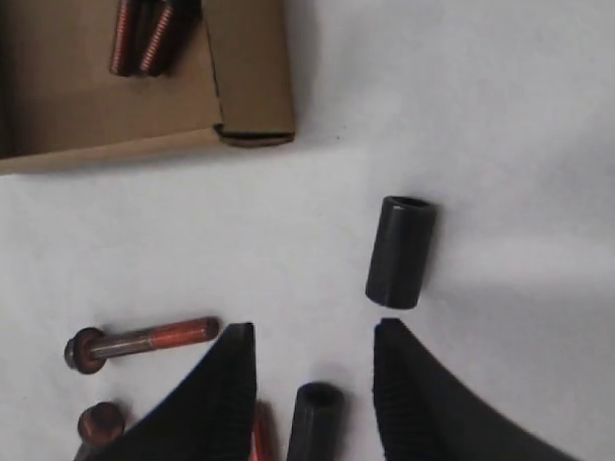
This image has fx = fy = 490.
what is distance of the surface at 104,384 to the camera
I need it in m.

~0.244 meters

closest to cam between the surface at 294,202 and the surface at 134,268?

the surface at 294,202

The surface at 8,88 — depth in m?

~0.232 meters

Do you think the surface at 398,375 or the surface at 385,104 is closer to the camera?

the surface at 398,375

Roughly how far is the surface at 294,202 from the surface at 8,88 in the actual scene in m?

~0.152 meters

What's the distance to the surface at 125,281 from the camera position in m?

~0.229 meters

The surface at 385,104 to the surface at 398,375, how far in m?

~0.104 meters

